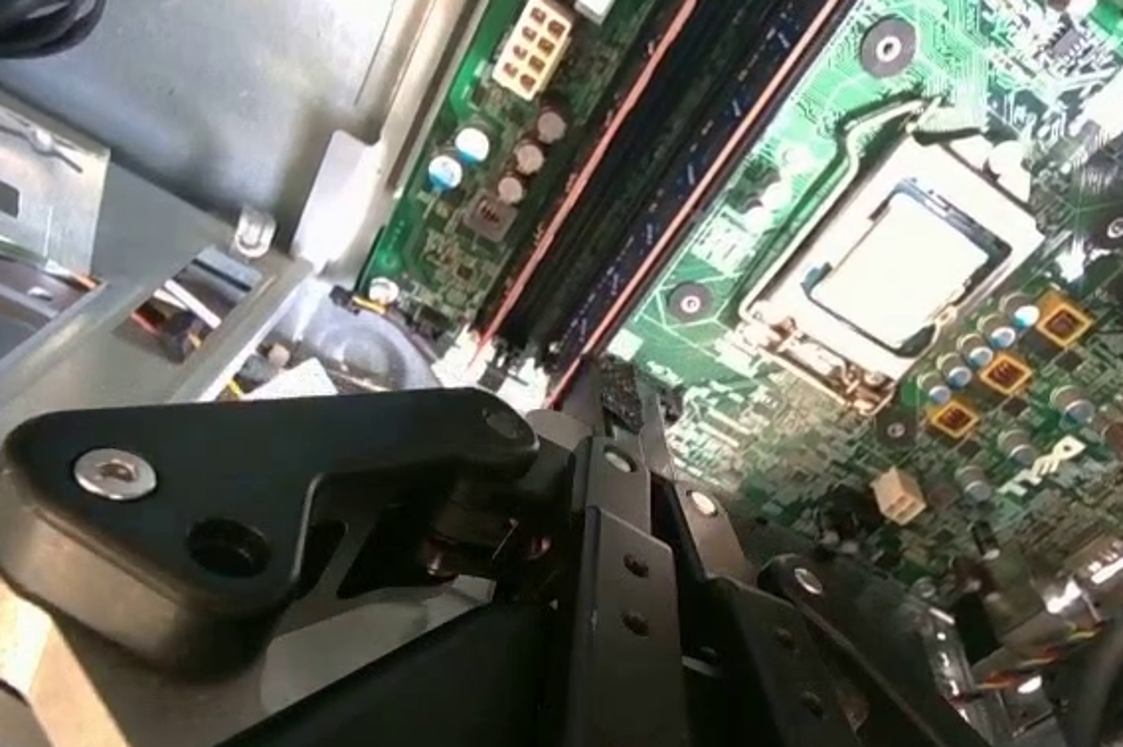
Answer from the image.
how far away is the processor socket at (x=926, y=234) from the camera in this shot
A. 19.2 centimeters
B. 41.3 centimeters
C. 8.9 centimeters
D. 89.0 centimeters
A.
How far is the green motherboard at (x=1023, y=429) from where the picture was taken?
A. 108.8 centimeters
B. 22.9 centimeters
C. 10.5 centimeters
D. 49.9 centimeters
B.
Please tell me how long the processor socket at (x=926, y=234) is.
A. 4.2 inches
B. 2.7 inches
B.
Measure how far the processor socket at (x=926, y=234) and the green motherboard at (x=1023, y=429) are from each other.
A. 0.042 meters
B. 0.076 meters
B.
